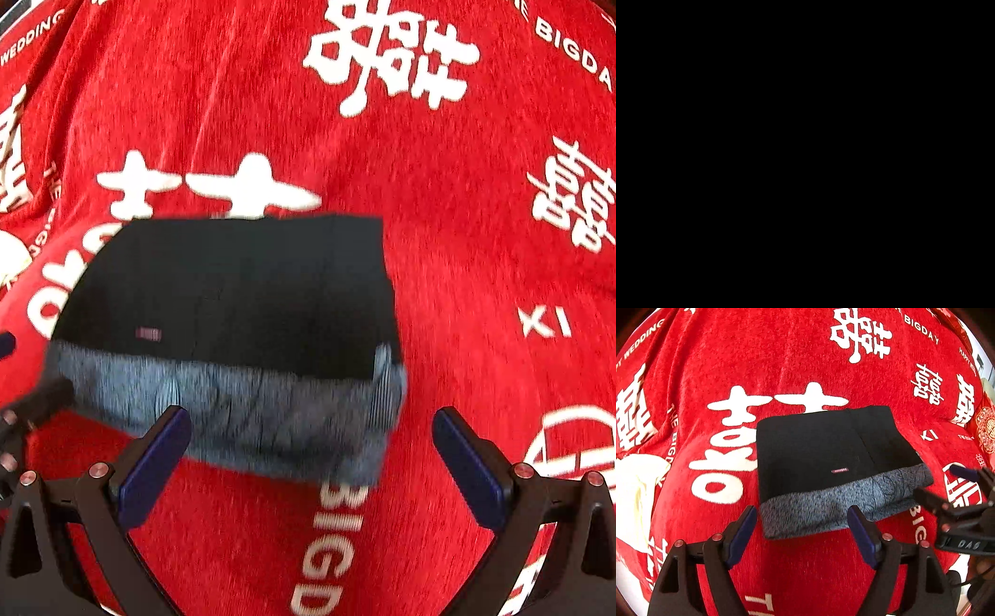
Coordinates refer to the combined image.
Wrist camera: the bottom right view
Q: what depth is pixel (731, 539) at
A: 7.0 cm
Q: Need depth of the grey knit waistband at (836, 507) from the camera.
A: 14.2 cm
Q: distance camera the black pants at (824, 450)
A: 19.5 cm
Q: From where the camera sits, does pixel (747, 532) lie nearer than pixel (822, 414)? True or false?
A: True
